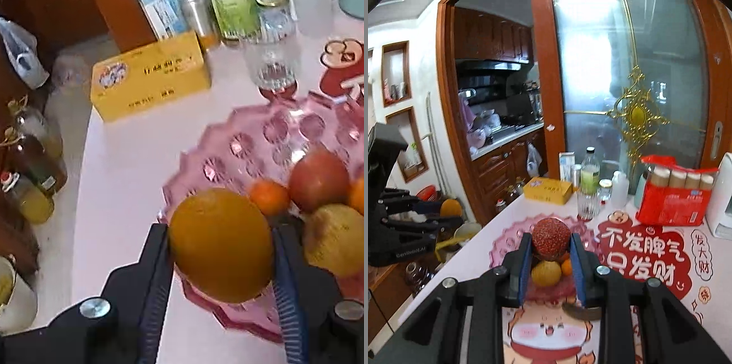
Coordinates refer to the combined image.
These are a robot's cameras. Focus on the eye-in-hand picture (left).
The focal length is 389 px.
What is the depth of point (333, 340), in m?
0.073
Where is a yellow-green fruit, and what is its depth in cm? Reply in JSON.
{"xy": [338, 239], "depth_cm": 32.1}
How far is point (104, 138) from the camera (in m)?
0.577
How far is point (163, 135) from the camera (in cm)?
55.2
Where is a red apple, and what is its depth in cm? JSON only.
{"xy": [319, 181], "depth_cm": 37.3}
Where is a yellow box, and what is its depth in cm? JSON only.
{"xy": [149, 84], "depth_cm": 56.7}
